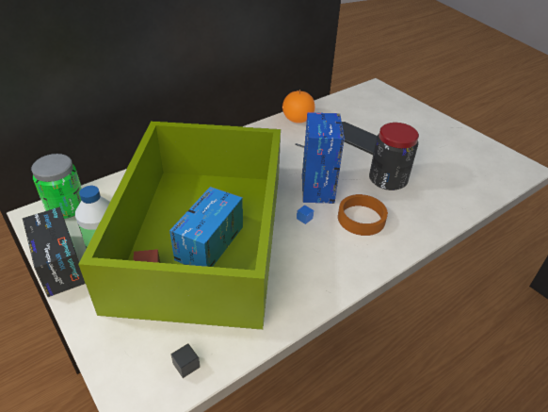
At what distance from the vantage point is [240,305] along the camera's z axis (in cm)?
69.0

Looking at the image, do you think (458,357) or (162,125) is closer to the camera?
(162,125)

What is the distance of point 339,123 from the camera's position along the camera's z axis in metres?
0.888

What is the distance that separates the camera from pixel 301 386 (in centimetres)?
158.3

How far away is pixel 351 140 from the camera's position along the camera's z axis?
1109 millimetres

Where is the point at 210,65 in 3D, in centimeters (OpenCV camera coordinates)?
(-16.6, -36.6, 122.9)

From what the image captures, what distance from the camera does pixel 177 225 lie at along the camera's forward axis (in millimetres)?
780

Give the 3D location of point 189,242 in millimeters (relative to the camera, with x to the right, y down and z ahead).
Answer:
(-137, 60, 768)

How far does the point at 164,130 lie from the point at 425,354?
4.131 ft

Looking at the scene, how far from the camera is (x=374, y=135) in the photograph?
113.0cm

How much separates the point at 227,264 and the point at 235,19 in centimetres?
69.0

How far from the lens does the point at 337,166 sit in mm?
890

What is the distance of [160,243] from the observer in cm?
85.0

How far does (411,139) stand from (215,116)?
61.2 centimetres

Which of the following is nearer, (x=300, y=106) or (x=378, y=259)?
(x=378, y=259)

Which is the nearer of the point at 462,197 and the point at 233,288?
the point at 233,288

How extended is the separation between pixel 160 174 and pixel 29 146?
1.072 ft
